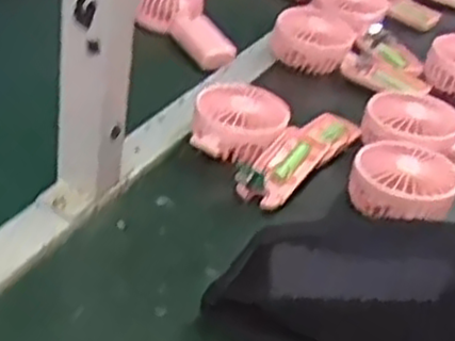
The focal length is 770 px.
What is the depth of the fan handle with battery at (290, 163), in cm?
70.9
